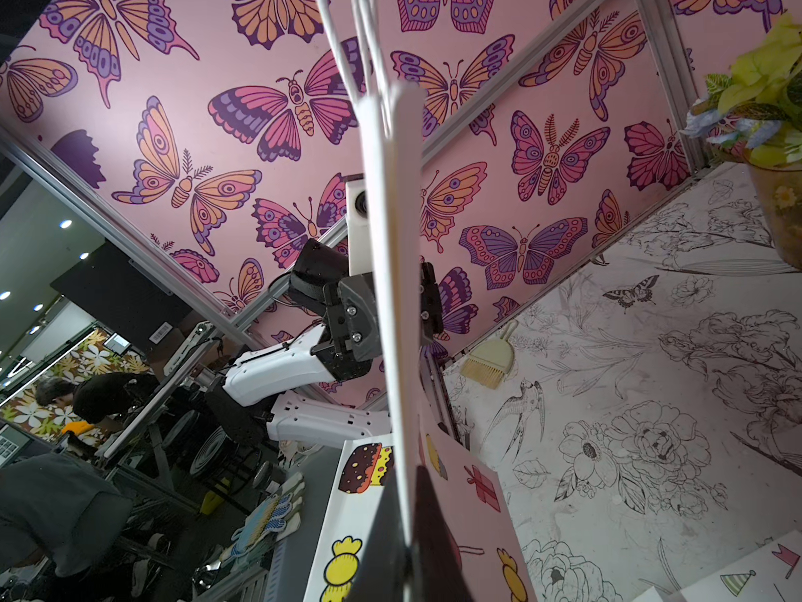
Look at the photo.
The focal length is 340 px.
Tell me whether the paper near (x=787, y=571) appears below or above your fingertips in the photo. below
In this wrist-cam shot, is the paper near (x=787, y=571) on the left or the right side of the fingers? right
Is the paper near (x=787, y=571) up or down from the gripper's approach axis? down
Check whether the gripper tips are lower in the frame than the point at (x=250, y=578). no
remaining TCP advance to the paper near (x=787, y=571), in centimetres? 10.9 centimeters
